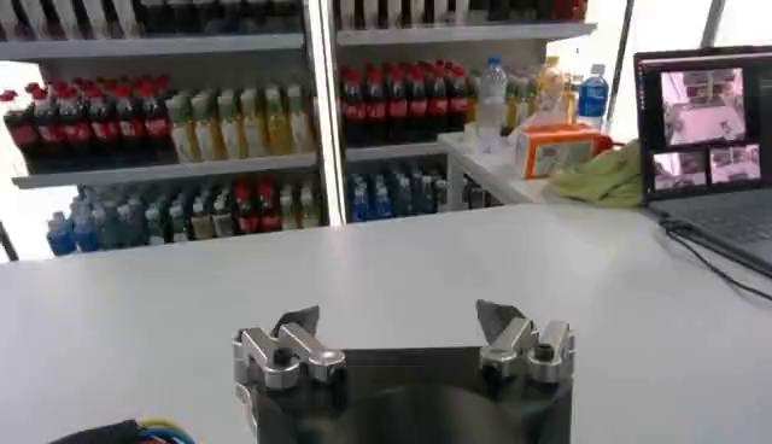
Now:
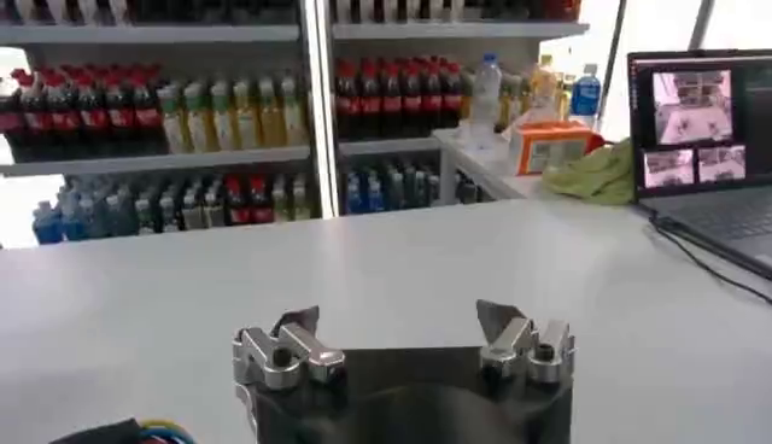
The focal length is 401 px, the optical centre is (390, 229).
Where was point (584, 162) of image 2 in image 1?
[592, 164]
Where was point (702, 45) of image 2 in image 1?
[714, 42]
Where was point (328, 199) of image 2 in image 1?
[336, 206]
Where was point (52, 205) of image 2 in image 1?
[66, 216]
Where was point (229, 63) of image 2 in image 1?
[236, 72]
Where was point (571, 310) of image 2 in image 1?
[577, 319]
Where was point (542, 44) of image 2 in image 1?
[549, 45]
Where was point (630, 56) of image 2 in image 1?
[637, 56]
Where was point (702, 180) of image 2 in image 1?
[715, 181]
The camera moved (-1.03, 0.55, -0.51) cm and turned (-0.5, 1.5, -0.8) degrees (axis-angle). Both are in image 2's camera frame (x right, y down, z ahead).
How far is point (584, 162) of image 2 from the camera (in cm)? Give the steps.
In image 1: (592, 164)
Lens distortion: small
Corrected for the turn = (592, 164) rotated by (0.5, -1.5, 0.8) degrees = (580, 164)
Shift in x = 580 - 584 = -4 px, too small to triangulate
Depth ≈ 69.8 cm
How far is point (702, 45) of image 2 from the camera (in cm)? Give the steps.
In image 1: (714, 42)
Lens distortion: small
Corrected for the turn = (714, 42) rotated by (0.5, -1.5, 0.8) degrees = (701, 46)
Shift in x = 701 - 702 = -1 px, too small to triangulate
Depth ≈ 208.6 cm
